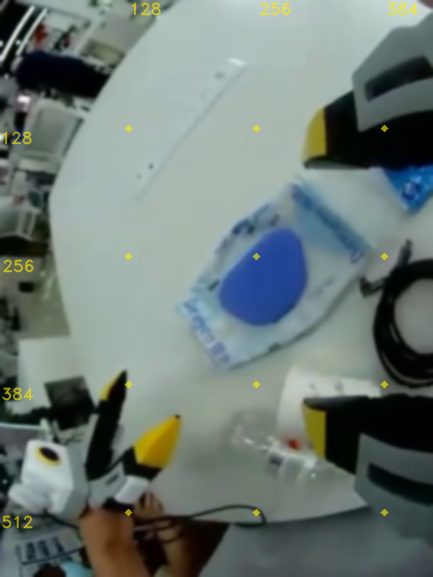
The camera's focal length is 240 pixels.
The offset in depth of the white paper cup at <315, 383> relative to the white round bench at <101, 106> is -38.3 cm.
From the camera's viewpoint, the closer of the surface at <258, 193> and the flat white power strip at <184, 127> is the surface at <258, 193>.
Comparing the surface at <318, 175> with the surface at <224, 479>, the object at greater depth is the surface at <224, 479>.
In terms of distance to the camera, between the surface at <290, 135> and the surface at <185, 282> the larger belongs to the surface at <185, 282>.
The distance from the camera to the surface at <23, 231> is 220.3 cm.
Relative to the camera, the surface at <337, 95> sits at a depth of 18.7 cm.
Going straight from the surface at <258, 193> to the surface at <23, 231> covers 308.3 cm.
